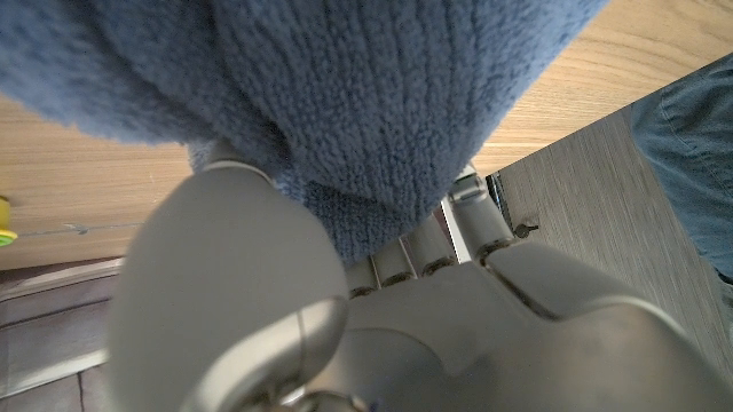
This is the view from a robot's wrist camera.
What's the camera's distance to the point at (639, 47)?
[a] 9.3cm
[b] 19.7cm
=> b
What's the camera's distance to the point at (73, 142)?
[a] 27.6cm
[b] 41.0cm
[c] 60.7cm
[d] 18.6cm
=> d
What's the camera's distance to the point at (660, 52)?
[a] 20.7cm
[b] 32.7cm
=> a
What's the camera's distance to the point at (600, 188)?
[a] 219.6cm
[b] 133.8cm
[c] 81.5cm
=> b
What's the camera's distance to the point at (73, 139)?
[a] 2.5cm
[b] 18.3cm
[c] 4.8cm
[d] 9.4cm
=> b
